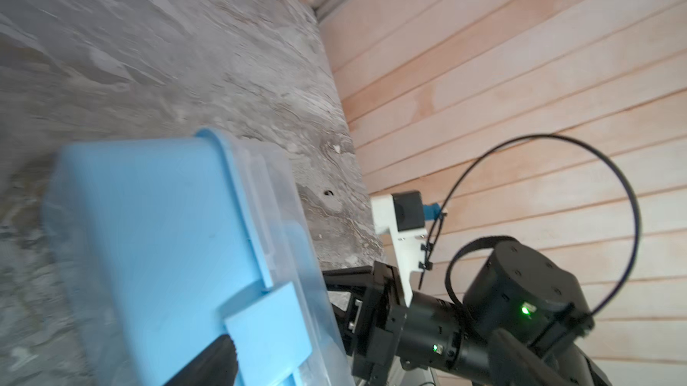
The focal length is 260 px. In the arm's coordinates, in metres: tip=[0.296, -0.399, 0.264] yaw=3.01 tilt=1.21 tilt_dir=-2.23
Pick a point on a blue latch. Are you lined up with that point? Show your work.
Blue latch: pixel (267, 332)
Where the gripper would land if lowered straight down: (129, 346)
Offset right in the image: about 0.023 m
Offset up in the image: about 0.007 m
Image right, in the arm's axes = (cos(yaw), sin(yaw)) = (cos(3.01), sin(3.01)) = (-0.991, 0.131)
Image up, in the arm's axes = (-sin(yaw), cos(yaw)) = (-0.131, -0.991)
Move = offset right * image right + offset up * image up = 0.023 * (-0.991, 0.131) + 0.007 * (-0.131, -0.991) = (-0.024, -0.004) m
New position = tip + move = (0.296, -0.399) + (-0.024, -0.004) = (0.272, -0.403) m
Distance to move = sqrt((-0.024)^2 + (-0.004)^2) = 0.024 m
Lined up (within 0.02 m)? 0.024 >= 0.02, so no
